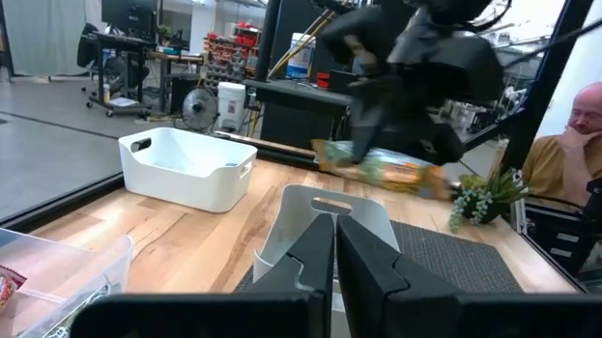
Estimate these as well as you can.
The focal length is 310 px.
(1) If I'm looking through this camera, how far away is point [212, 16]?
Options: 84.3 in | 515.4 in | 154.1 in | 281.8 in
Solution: 154.1 in
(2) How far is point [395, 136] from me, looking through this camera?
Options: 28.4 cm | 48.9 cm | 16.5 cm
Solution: 28.4 cm
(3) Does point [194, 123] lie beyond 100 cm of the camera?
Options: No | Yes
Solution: Yes
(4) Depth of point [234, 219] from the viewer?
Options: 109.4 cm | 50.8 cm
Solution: 50.8 cm
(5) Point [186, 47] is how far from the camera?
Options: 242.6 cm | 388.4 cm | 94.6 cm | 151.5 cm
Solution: 388.4 cm
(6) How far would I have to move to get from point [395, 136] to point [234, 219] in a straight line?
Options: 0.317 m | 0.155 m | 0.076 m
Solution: 0.317 m
